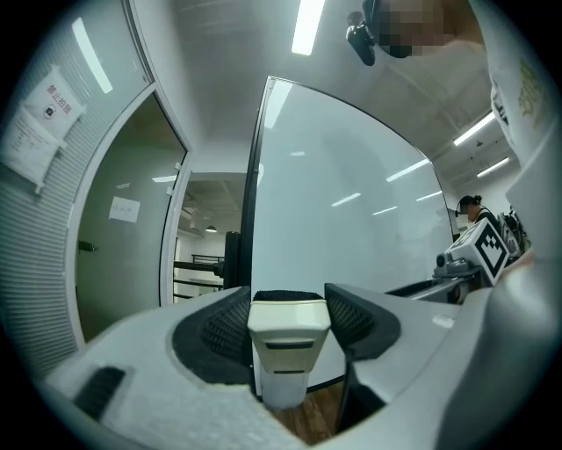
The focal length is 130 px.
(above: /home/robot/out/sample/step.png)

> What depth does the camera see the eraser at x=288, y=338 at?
6.1 cm
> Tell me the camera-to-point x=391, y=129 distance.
48.3 cm
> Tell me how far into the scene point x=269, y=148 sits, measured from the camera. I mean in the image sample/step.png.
25.2 cm
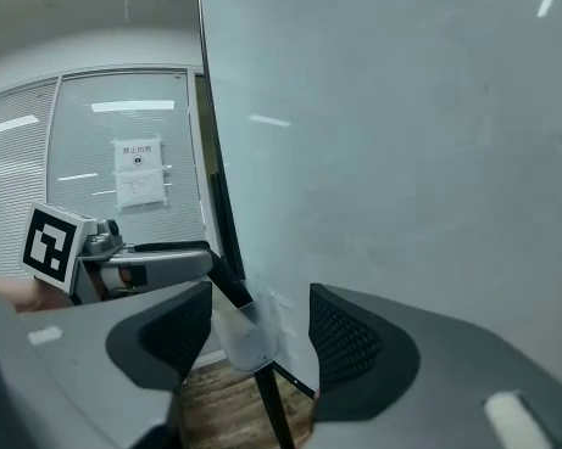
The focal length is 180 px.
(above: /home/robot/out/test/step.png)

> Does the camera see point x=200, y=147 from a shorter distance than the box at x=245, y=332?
no
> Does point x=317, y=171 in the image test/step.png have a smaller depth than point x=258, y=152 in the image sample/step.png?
yes
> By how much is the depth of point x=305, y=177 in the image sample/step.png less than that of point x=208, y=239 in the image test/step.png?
99.3 cm
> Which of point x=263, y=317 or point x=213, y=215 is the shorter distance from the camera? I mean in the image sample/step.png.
point x=263, y=317
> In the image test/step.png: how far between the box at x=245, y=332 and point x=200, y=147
136.0 cm
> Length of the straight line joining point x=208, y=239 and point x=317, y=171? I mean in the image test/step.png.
125.0 cm
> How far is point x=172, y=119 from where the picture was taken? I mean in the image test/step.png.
109.6 cm
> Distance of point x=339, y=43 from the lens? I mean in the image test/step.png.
8.7 cm
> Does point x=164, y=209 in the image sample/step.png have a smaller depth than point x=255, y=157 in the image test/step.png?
no
